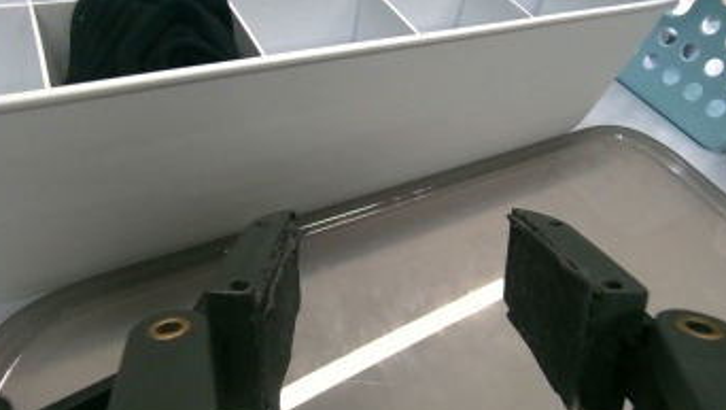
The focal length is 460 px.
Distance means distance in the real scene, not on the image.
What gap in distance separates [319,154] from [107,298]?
8.2cm

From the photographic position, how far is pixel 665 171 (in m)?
0.24

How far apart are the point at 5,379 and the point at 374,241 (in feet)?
0.40

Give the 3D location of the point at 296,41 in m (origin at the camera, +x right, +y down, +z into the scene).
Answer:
(-0.030, -0.072, 0.204)

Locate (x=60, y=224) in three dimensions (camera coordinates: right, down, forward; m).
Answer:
(-0.080, 0.005, 0.120)

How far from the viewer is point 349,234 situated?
179 millimetres

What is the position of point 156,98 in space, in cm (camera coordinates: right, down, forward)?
(-4.7, -2.4, 10.4)

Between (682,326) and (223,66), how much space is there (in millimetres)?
102

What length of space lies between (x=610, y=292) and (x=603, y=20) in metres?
0.14

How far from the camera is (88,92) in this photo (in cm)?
9.5

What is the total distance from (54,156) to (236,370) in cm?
7.0

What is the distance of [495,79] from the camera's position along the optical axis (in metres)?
0.17

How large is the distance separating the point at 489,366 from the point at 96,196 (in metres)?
0.13

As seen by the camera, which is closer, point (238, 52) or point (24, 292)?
point (24, 292)

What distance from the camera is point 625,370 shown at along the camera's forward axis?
0.07 metres

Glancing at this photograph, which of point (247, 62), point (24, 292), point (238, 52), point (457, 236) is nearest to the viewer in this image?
point (247, 62)

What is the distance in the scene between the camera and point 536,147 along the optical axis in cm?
22.8

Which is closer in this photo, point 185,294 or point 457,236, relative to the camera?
point 185,294

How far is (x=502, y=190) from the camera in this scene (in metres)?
0.21

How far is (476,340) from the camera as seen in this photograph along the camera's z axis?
160 millimetres

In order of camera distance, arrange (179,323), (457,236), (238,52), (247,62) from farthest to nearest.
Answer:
(457,236) → (238,52) → (247,62) → (179,323)

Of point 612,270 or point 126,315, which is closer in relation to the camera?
point 612,270

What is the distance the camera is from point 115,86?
97 mm
